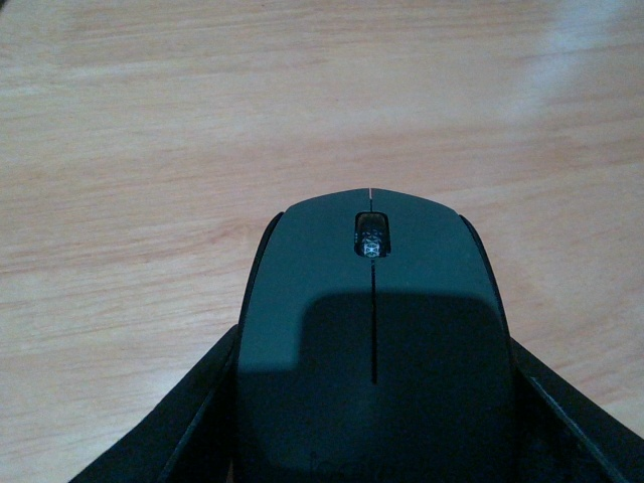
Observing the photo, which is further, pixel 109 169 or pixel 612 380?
pixel 109 169

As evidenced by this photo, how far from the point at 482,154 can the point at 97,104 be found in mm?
149

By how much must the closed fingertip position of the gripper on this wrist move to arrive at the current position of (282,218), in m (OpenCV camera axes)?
(-0.018, -0.030, 0.006)

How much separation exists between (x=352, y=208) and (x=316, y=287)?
27 mm

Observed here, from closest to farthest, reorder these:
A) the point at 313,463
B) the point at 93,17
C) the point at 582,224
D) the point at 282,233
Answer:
1. the point at 313,463
2. the point at 282,233
3. the point at 582,224
4. the point at 93,17

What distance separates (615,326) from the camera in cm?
11.4

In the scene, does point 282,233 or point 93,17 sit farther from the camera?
point 93,17

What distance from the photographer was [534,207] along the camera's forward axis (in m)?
0.14

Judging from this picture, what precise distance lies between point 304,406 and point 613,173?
0.14 metres

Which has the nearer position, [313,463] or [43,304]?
[313,463]

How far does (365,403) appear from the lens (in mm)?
72

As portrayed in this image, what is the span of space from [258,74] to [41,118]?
85mm

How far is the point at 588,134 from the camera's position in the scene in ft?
0.50

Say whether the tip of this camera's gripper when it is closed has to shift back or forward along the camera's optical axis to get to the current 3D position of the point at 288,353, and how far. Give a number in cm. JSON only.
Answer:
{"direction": "back", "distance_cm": 2.2}

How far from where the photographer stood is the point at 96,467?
0.06m

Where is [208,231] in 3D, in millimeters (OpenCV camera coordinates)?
(-36, -5, 127)

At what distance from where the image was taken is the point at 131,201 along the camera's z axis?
132mm

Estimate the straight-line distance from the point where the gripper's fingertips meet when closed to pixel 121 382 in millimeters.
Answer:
61

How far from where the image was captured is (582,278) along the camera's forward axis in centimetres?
12.2

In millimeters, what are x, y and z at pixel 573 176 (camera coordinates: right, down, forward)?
(90, -25, 142)

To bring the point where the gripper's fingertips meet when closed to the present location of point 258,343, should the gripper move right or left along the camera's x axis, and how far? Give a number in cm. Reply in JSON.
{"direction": "left", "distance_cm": 2.1}

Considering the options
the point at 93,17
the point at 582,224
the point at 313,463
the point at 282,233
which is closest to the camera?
the point at 313,463

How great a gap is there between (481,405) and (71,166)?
14.6 centimetres

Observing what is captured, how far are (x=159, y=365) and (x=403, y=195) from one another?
0.259 ft

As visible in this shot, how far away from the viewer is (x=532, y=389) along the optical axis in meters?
0.08

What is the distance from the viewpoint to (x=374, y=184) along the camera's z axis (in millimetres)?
139

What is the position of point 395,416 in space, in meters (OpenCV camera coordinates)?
(0.013, 0.030, 0.071)
